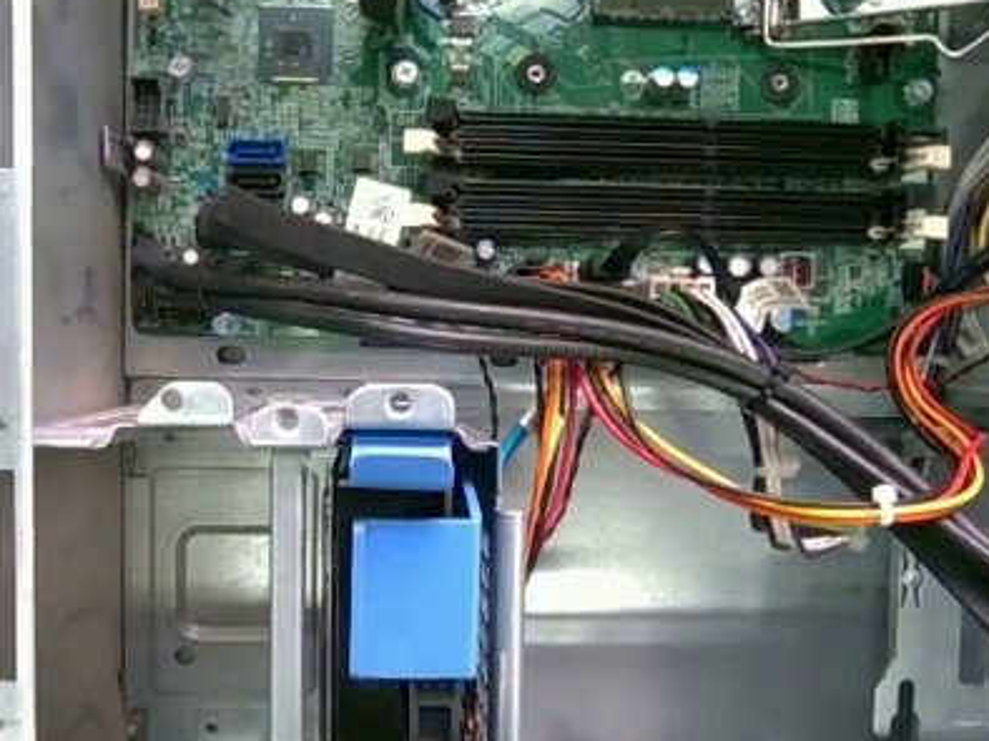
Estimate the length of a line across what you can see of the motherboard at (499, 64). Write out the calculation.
Real span: about 24.6 cm
Opposite edges: (131, 55), (936, 75)
Span in pixels = sqrt((936 - 131)^2 + (75 - 55)^2) = 805 px
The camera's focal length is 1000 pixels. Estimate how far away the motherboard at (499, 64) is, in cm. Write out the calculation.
Distance from the camera = focal length * real span / span in pixels = 1000 * 24.6 / 805 = 30.6 cm
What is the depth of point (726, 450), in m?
0.33
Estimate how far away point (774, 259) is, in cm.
29.5
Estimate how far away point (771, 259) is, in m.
0.29
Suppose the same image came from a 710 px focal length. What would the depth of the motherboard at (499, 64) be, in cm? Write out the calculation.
Distance from the camera = focal length * real span / span in pixels = 710 * 24.6 / 805 = 21.7 cm
